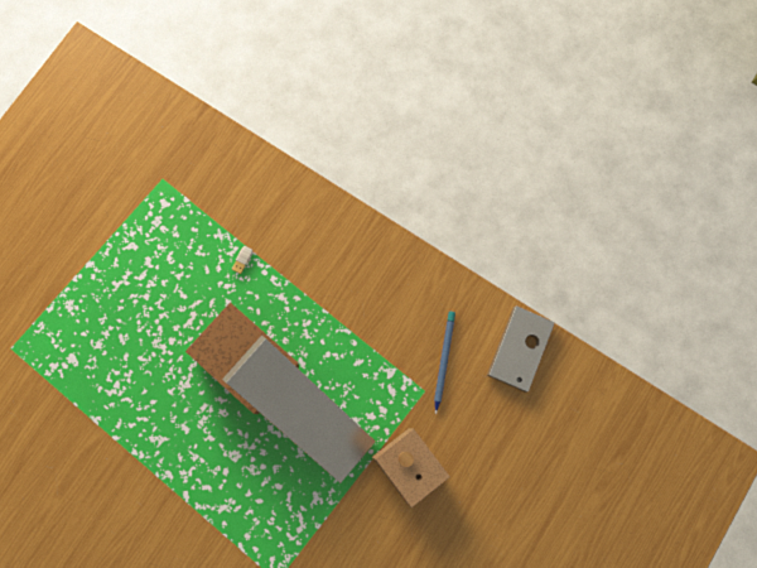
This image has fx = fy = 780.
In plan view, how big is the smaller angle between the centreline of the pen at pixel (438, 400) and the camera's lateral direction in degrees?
80 deg
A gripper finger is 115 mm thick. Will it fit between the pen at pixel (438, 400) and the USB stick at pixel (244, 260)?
Yes
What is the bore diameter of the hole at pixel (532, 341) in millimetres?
17 mm
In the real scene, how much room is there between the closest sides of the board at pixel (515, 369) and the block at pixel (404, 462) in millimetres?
112 mm
